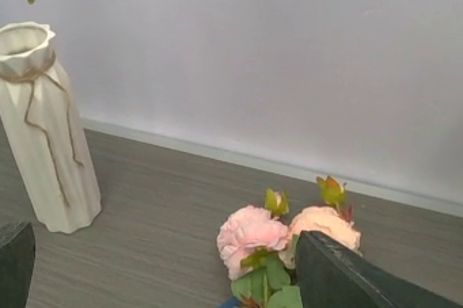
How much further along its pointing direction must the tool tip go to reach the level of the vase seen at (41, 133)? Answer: Approximately 11.6 inches.
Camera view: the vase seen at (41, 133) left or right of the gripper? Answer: Left for the vase seen at (41, 133).
